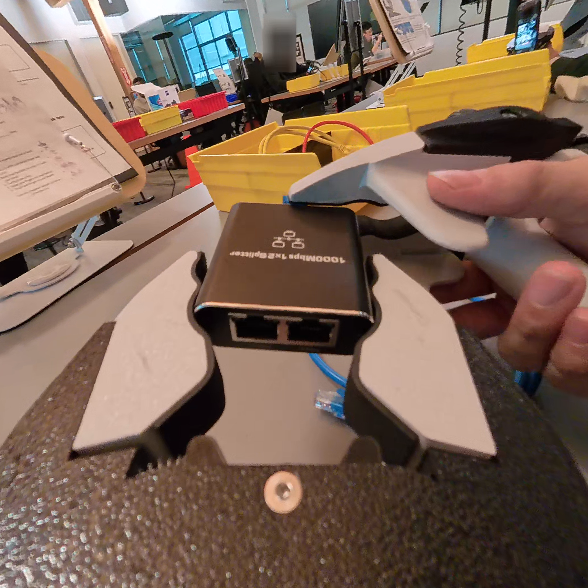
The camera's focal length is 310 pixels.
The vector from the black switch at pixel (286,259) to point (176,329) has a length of 0.041 metres.
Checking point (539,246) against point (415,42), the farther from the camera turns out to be point (415,42).
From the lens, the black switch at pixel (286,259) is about 0.103 metres away.
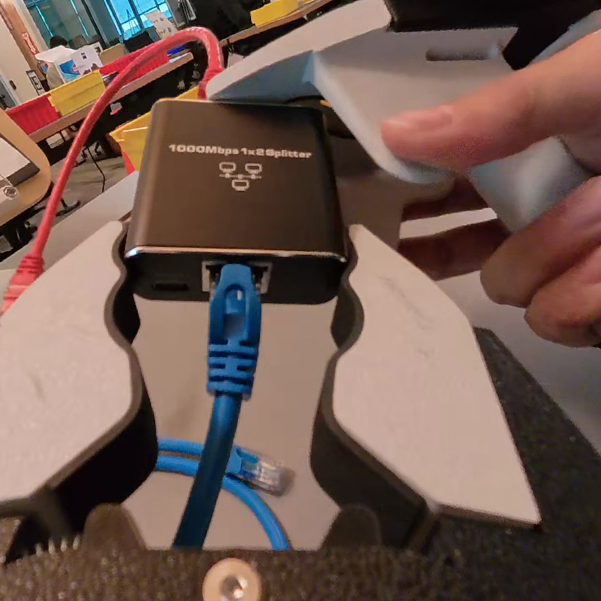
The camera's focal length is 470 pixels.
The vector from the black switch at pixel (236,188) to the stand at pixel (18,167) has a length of 0.442 metres.
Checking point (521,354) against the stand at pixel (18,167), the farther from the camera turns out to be the stand at pixel (18,167).
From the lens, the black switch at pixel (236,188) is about 0.116 metres away.
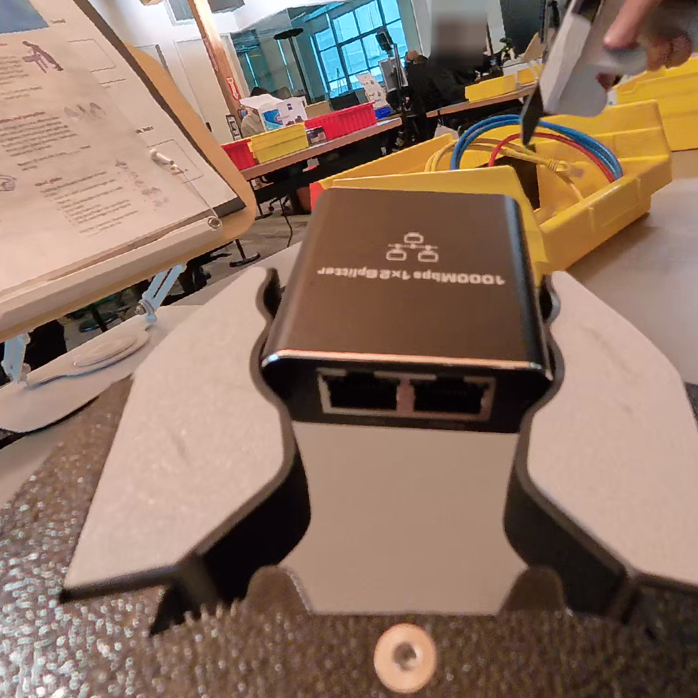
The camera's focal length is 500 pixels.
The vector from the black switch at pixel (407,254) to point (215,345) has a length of 0.043 metres.
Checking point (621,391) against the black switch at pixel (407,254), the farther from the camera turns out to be the black switch at pixel (407,254).
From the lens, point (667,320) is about 0.291 metres away.
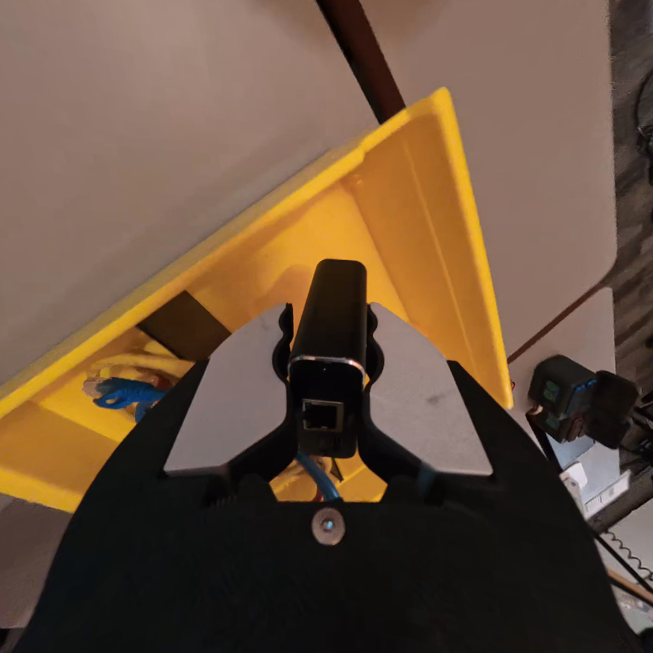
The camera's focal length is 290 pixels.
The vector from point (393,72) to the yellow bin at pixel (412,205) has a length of 0.098 metres.
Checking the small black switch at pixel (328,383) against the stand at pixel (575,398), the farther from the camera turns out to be the stand.
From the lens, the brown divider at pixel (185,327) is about 0.168 metres away.
